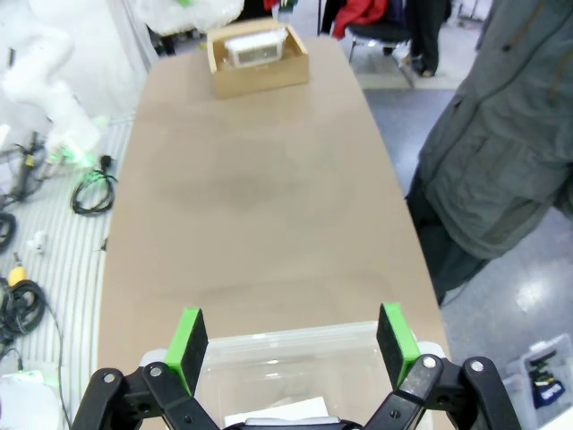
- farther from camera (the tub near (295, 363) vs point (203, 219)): point (203, 219)
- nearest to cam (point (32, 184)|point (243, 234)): point (243, 234)
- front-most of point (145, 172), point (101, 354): point (101, 354)
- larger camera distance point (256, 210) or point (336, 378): point (256, 210)
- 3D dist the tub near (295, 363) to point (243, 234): 244 mm
